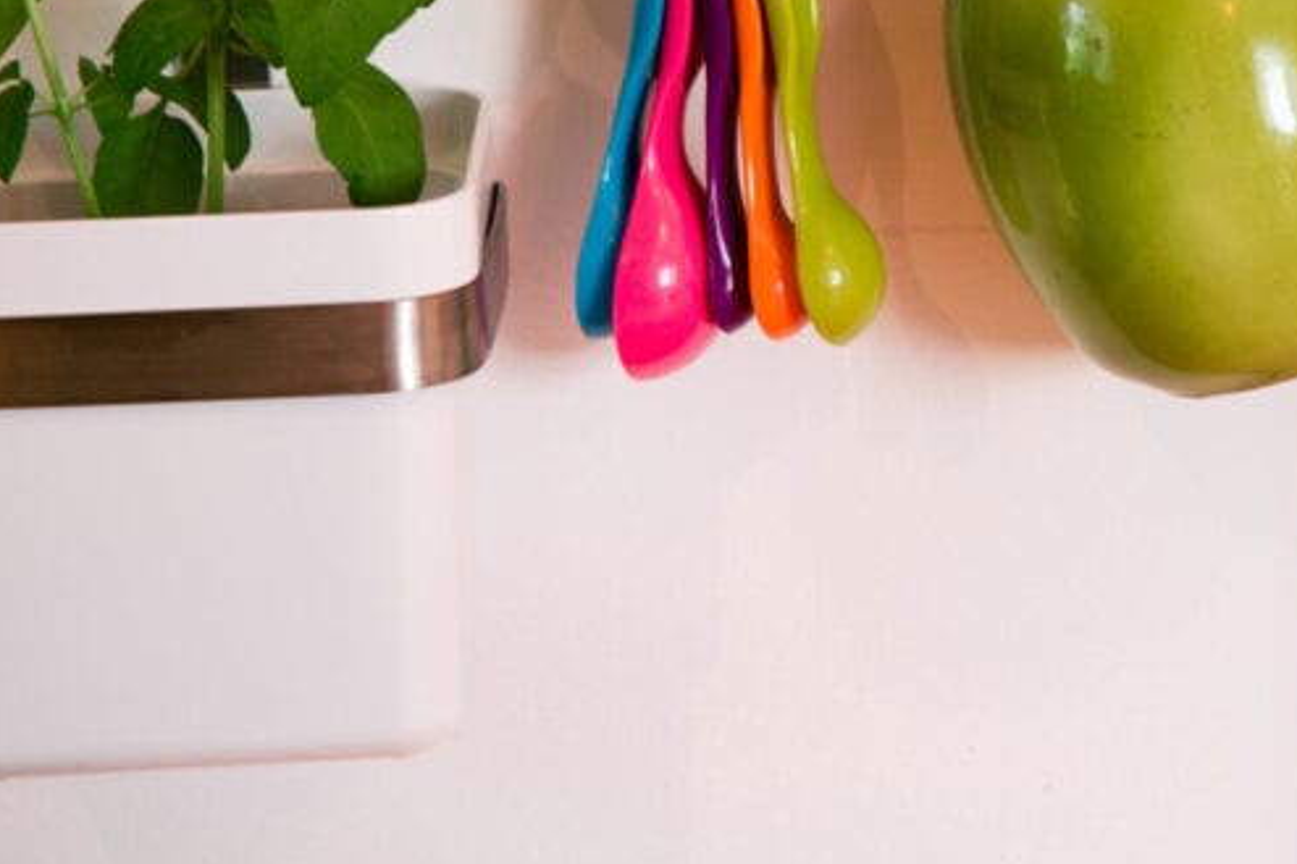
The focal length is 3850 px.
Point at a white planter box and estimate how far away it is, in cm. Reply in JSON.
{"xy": [192, 455], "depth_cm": 84.6}
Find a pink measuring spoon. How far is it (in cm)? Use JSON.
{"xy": [668, 195], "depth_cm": 88.9}
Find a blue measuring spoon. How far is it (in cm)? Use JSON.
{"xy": [626, 108], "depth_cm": 88.8}
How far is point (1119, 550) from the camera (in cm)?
97.4
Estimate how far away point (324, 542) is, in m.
0.85
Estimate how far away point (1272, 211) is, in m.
0.83
